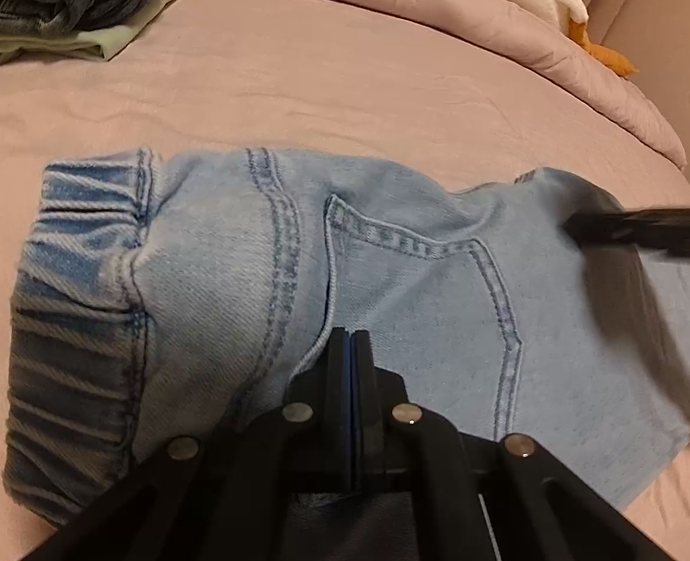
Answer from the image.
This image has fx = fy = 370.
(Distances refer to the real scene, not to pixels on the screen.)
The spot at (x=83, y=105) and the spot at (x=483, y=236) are 240 mm apart.
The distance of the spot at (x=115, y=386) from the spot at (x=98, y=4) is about 258 mm.
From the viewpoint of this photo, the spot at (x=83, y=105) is 160 mm away.
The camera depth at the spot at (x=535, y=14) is 517 mm.
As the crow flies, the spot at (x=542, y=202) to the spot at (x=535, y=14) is 631 mm.
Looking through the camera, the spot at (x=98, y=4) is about 153 mm away.
